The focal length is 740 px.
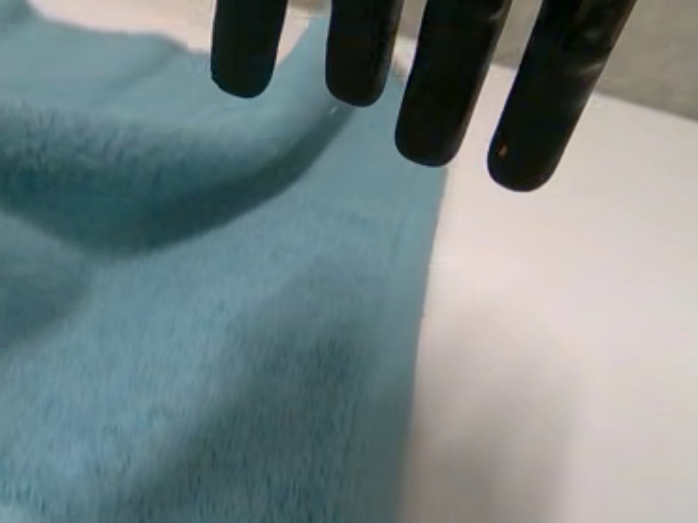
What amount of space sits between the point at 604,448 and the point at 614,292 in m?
0.114

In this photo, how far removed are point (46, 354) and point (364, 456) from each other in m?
0.141

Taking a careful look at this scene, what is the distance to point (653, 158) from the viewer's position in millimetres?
567

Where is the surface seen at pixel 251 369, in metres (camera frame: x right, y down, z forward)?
(-0.043, 0.047, 0.321)

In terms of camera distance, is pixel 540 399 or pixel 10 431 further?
pixel 540 399

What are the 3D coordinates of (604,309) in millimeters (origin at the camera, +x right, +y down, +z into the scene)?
(132, 26, 410)

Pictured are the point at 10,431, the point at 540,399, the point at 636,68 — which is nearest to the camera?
the point at 10,431

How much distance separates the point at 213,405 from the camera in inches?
11.89

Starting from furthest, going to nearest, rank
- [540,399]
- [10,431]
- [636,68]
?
[636,68] > [540,399] > [10,431]

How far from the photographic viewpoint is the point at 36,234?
354 mm

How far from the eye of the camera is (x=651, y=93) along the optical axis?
64.7 centimetres

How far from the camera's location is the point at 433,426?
32.3 centimetres

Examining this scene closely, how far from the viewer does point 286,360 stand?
331 millimetres

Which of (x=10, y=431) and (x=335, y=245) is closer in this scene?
(x=10, y=431)

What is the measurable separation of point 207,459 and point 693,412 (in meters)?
0.225

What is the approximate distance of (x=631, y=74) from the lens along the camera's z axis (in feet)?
2.127

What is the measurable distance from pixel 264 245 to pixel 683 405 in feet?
0.698

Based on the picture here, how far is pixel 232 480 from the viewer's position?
0.918 ft

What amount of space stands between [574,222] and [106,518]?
332 mm

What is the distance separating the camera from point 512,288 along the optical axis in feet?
1.342

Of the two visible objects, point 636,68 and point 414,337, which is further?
point 636,68

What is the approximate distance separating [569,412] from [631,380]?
4.5 cm

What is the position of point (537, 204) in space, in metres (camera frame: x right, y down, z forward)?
(0.115, -0.035, 0.485)
